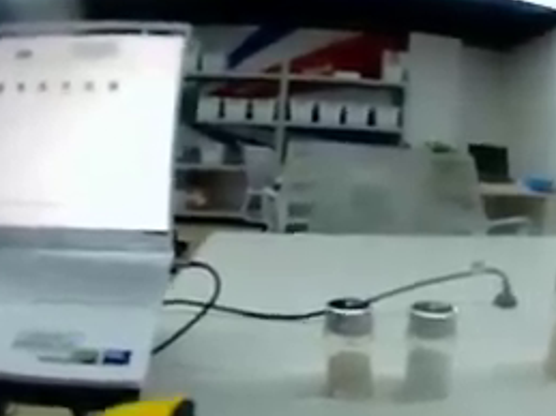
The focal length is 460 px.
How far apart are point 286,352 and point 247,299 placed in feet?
0.64

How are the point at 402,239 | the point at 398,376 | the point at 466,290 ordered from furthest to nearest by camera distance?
the point at 402,239 → the point at 466,290 → the point at 398,376

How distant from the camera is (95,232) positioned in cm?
44.7

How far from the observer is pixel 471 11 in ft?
16.02

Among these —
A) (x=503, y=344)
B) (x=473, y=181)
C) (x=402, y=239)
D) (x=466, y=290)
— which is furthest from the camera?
(x=473, y=181)

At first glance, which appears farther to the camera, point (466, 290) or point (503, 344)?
point (466, 290)

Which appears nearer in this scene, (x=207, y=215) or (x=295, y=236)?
(x=295, y=236)

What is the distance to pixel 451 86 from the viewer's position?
5.05 metres

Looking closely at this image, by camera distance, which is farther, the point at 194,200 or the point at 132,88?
the point at 194,200

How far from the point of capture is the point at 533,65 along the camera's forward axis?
440.6cm

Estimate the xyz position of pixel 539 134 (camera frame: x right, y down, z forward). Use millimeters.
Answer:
(2832, -842, 4274)

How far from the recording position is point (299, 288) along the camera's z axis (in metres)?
0.76

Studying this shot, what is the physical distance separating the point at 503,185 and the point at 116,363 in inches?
134.93

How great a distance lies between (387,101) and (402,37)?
86.2cm

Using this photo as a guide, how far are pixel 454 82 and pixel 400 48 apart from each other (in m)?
0.80

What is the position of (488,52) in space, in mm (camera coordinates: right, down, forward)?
(2547, -2006, 4962)

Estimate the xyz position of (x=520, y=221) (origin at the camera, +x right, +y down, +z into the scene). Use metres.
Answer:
(1.284, 0.077, 2.143)

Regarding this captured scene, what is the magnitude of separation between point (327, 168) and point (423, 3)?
4364mm

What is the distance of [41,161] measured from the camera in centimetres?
44.5

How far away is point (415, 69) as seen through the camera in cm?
508.6

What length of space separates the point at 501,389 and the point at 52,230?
0.50 m

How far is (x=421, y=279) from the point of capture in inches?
31.72

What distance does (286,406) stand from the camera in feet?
1.30
